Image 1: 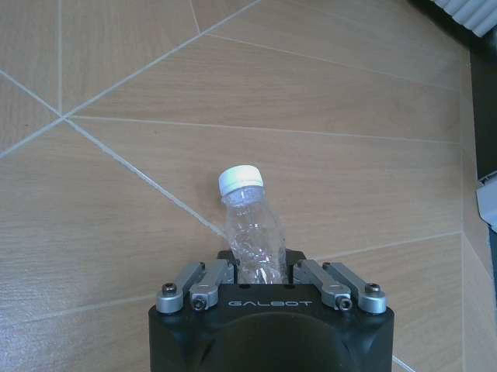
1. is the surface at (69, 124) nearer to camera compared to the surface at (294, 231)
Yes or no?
Yes.
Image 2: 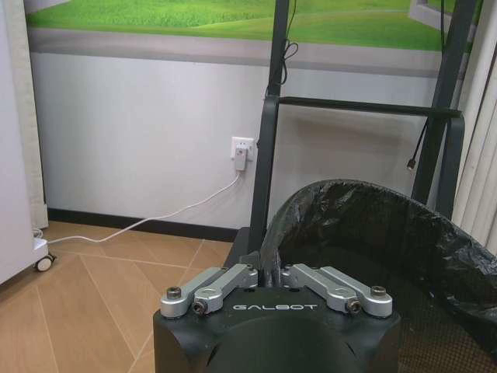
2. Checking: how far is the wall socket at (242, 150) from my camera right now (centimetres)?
113.8 cm.
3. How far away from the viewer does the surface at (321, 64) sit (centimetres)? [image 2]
105.7 cm.
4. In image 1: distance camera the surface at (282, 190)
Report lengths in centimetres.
28.9 cm.
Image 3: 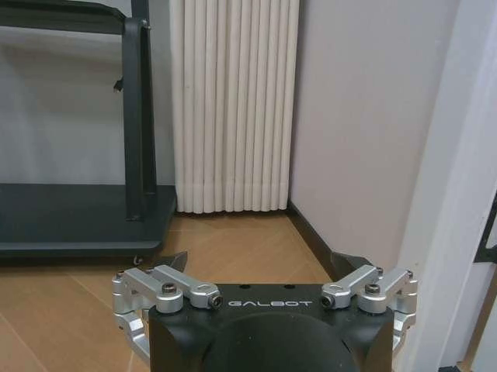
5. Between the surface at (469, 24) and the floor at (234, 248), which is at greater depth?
The floor at (234, 248).
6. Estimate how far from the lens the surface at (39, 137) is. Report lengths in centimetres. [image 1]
21.8 cm.
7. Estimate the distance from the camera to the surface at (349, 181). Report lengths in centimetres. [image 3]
66.6 cm.
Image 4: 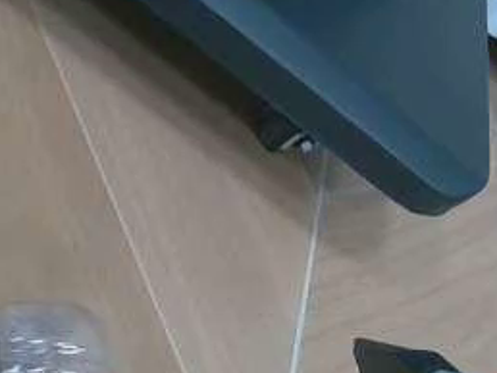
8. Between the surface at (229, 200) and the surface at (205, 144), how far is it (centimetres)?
3.3 cm.
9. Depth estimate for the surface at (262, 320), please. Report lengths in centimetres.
36.3 cm.
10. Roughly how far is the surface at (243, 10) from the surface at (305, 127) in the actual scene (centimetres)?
6.1 cm.
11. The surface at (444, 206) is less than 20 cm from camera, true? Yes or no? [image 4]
No.
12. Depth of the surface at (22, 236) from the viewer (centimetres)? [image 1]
18.5 cm.
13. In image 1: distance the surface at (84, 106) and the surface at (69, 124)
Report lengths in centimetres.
2.2 cm.
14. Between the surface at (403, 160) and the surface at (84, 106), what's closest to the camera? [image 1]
The surface at (84, 106).
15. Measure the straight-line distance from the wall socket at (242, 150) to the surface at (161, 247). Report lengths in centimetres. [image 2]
48.7 cm.
